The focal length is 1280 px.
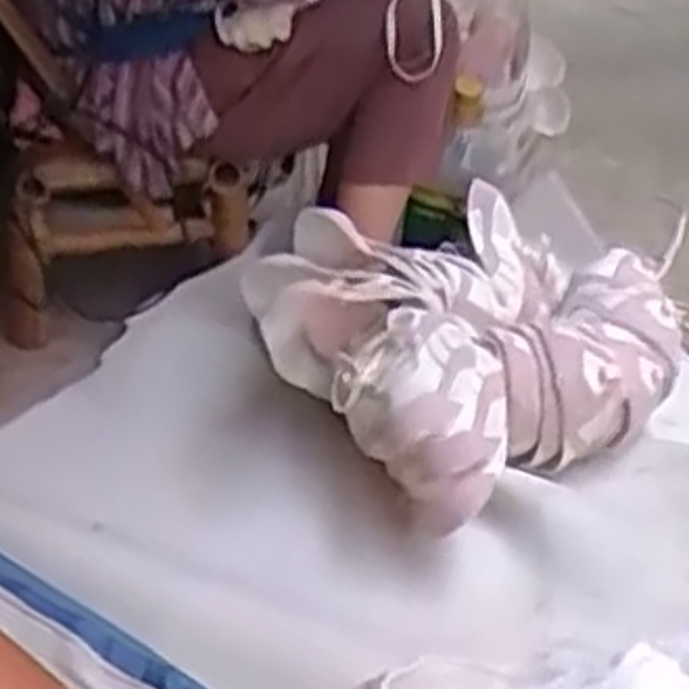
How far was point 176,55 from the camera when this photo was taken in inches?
56.50

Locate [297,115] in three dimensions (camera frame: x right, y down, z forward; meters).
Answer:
(-0.058, -0.287, 1.620)

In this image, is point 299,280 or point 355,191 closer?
point 299,280

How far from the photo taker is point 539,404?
53.14 inches

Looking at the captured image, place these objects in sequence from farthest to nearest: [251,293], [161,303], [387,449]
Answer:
[161,303]
[251,293]
[387,449]

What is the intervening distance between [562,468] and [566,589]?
178 mm

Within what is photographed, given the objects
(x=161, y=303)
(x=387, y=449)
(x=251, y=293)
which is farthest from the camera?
(x=161, y=303)

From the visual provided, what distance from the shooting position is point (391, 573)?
1294 mm

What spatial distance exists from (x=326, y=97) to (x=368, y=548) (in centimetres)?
57.2

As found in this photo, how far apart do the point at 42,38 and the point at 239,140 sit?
322mm

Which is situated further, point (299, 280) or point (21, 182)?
point (21, 182)

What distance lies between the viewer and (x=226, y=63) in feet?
4.903

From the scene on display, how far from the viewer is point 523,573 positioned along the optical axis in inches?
48.81

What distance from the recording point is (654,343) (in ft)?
4.650

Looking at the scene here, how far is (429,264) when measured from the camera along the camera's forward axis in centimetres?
144.8

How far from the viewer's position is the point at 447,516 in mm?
1227

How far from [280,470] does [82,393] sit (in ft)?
0.930

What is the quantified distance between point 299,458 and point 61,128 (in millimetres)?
472

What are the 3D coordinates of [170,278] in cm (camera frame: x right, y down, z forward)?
(-20.9, -7.9, 157.4)

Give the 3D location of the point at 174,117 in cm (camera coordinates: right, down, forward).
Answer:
(-19.0, -25.5, 146.3)

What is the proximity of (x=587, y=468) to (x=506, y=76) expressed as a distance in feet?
1.882

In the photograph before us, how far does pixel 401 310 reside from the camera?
1323mm
